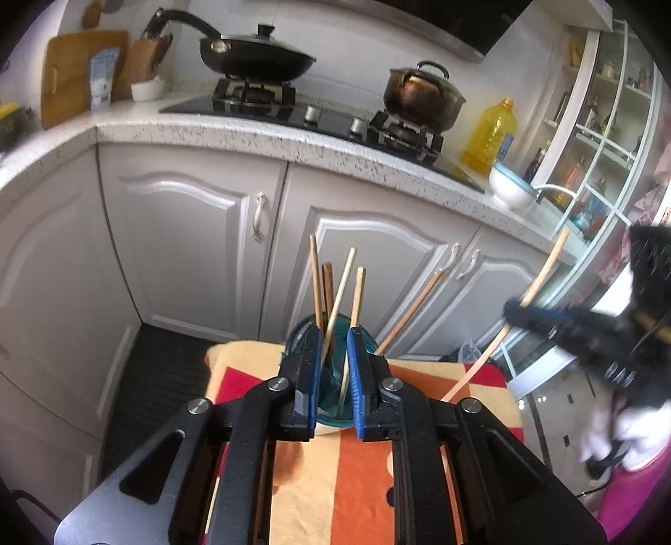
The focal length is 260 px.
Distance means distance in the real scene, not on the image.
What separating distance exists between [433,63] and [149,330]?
4.171ft

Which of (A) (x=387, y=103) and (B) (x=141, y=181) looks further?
(A) (x=387, y=103)

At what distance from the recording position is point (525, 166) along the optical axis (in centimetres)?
88.8

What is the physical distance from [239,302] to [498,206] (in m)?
0.694

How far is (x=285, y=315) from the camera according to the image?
0.715 metres

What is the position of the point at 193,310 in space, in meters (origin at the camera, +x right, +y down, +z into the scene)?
(-0.416, 0.110, 0.697)

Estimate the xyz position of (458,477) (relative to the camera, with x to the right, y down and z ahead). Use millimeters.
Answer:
(36, 57, 49)

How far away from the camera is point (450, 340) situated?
0.859m

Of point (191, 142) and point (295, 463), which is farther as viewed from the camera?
point (191, 142)

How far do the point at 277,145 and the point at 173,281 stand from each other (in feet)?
1.548

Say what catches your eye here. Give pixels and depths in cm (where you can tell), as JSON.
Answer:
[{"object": "white bowl", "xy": [510, 189], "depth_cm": 48.5}, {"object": "black wok", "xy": [256, 55]}, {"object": "oil bottle", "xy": [491, 134], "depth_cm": 72.7}, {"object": "patterned cloth", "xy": [327, 470], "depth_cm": 27.0}, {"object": "teal glass cup", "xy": [336, 373]}, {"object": "metal pot", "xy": [420, 97], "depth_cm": 50.2}]

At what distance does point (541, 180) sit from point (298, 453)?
1.174 m

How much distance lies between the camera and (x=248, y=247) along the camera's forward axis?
54.3cm

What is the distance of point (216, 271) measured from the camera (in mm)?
589

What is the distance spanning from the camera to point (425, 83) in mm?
460

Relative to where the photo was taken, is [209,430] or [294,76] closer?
[209,430]

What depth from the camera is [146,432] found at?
523 mm

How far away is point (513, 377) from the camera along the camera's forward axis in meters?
0.766
